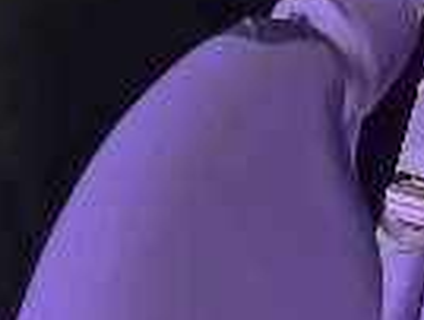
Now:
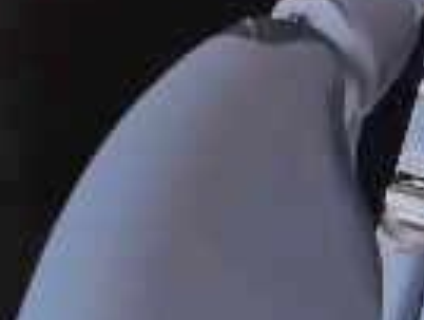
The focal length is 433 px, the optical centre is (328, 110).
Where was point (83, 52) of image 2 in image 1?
[91, 54]
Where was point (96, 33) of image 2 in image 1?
[103, 34]
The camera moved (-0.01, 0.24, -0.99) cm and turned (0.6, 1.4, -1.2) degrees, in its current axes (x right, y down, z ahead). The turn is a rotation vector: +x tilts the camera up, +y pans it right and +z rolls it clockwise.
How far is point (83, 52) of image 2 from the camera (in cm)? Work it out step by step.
Same point in image 1: (91, 54)
Lens distortion: too large to triangulate
Depth by eye ≈ 78.4 cm
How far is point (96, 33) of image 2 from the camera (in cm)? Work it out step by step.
Same point in image 1: (103, 34)
Lens distortion: too large to triangulate
Depth by eye ≈ 79.3 cm
